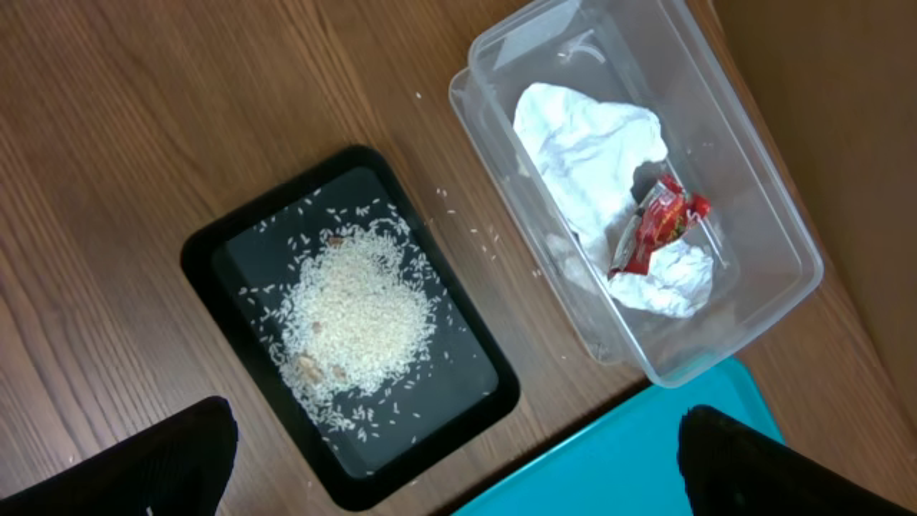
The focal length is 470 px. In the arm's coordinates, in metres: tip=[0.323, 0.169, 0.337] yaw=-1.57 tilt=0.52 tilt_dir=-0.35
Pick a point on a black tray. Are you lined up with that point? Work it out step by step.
Black tray: at (237, 255)
Spot straight below the gripper: (388, 308)
Error right in the image ≈ -0.132 m
Error up in the image ≈ 0.045 m
Image right, in the arm's axes = (cos(yaw), sin(yaw)) = (cos(-1.57), sin(-1.57)) = (0.001, -1.000)
Image up, in the arm's axes = (-sin(yaw), cos(yaw)) = (1.000, 0.001)
Move = error right × image right + error up × image up = -0.132 × (0.001, -1.000) + 0.045 × (1.000, 0.001) = (0.045, 0.132) m
Goal = tip + move = (0.323, 0.169) + (0.045, 0.132) = (0.368, 0.301) m
Distance to move = √(0.045² + 0.132²) = 0.139 m
Lined up (within 0.02 m)? 0.139 ≥ 0.02, so no
